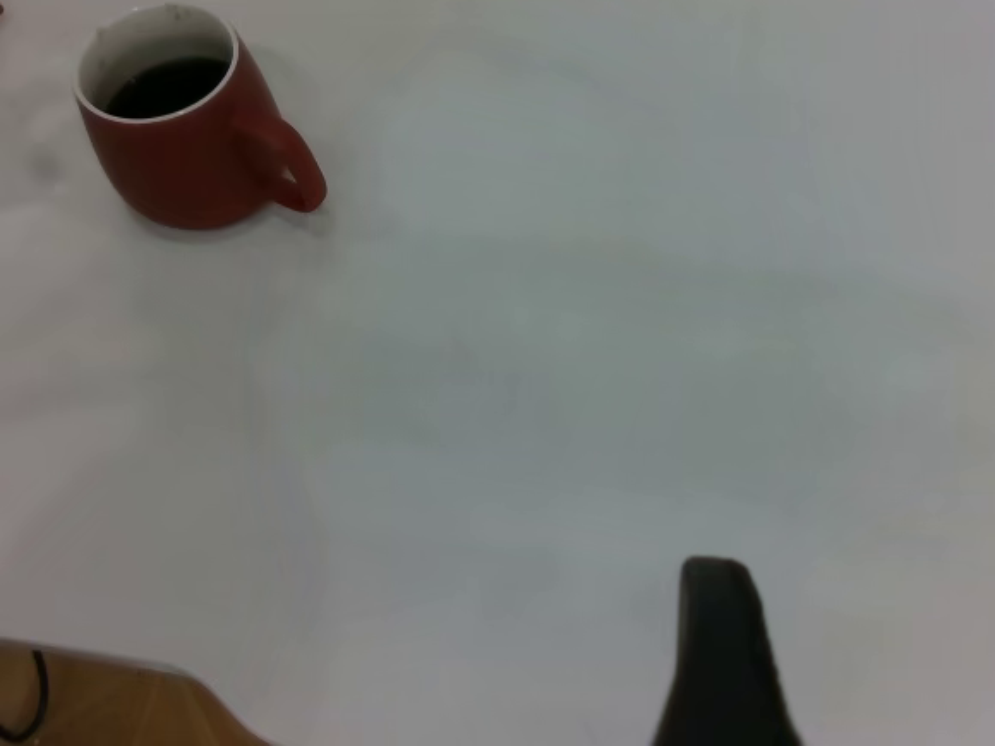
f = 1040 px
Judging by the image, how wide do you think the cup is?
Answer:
97mm or so.
